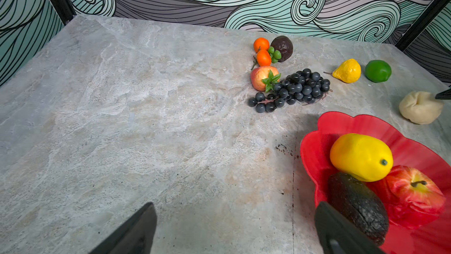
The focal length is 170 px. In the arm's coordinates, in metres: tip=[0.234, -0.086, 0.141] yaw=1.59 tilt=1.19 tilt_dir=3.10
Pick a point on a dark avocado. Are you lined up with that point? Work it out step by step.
Dark avocado: pixel (352, 199)
Going straight down, the gripper lands at: (216, 242)
Gap right in the picture ≈ 0.161 m
Gap up in the picture ≈ 0.035 m
Picture right, in the arm's axes = (cos(yaw), sin(yaw)) = (cos(1.59), sin(1.59)) = (-0.019, 1.000)
Picture up, in the arm's axes = (-sin(yaw), cos(yaw)) = (-1.000, -0.019)
Move = gap right × picture right + gap up × picture up = 0.161 × (-0.019, 1.000) + 0.035 × (-1.000, -0.019) = (-0.038, 0.160) m
New position = tip + move = (0.234, -0.086) + (-0.038, 0.160) = (0.196, 0.074) m
Distance to move = √((-0.038)² + 0.160²) = 0.164 m
Lined up (within 0.02 m)? 0.164 ≥ 0.02, so no
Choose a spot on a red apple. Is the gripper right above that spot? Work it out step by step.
Red apple: pixel (259, 73)
Going straight down, the gripper lands at: (216, 242)
Gap right in the picture ≈ 0.070 m
Gap up in the picture ≈ 0.261 m
Picture right, in the arm's axes = (cos(yaw), sin(yaw)) = (cos(1.59), sin(1.59)) = (-0.019, 1.000)
Picture up, in the arm's axes = (-sin(yaw), cos(yaw)) = (-1.000, -0.019)
Move = gap right × picture right + gap up × picture up = 0.070 × (-0.019, 1.000) + 0.261 × (-1.000, -0.019) = (-0.262, 0.065) m
New position = tip + move = (0.234, -0.086) + (-0.262, 0.065) = (-0.028, -0.021) m
Distance to move = √((-0.262)² + 0.065²) = 0.270 m
Lined up (within 0.02 m)? 0.270 ≥ 0.02, so no
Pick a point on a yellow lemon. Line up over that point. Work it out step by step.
Yellow lemon: pixel (361, 155)
Going straight down, the gripper lands at: (216, 242)
Gap right in the picture ≈ 0.187 m
Gap up in the picture ≈ 0.083 m
Picture right, in the arm's axes = (cos(yaw), sin(yaw)) = (cos(1.59), sin(1.59)) = (-0.019, 1.000)
Picture up, in the arm's axes = (-sin(yaw), cos(yaw)) = (-1.000, -0.019)
Move = gap right × picture right + gap up × picture up = 0.187 × (-0.019, 1.000) + 0.083 × (-1.000, -0.019) = (-0.087, 0.185) m
New position = tip + move = (0.234, -0.086) + (-0.087, 0.185) = (0.147, 0.099) m
Distance to move = √((-0.087)² + 0.185²) = 0.204 m
Lined up to begin with (within 0.02 m)? 0.204 ≥ 0.02, so no
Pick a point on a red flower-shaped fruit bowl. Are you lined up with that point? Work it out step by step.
Red flower-shaped fruit bowl: pixel (336, 124)
Going straight down, the gripper lands at: (216, 242)
Gap right in the picture ≈ 0.200 m
Gap up in the picture ≈ 0.155 m
Picture right, in the arm's axes = (cos(yaw), sin(yaw)) = (cos(1.59), sin(1.59)) = (-0.019, 1.000)
Picture up, in the arm's axes = (-sin(yaw), cos(yaw)) = (-1.000, -0.019)
Move = gap right × picture right + gap up × picture up = 0.200 × (-0.019, 1.000) + 0.155 × (-1.000, -0.019) = (-0.159, 0.197) m
New position = tip + move = (0.234, -0.086) + (-0.159, 0.197) = (0.075, 0.111) m
Distance to move = √((-0.159)² + 0.197²) = 0.253 m
Lined up (within 0.02 m)? 0.253 ≥ 0.02, so no
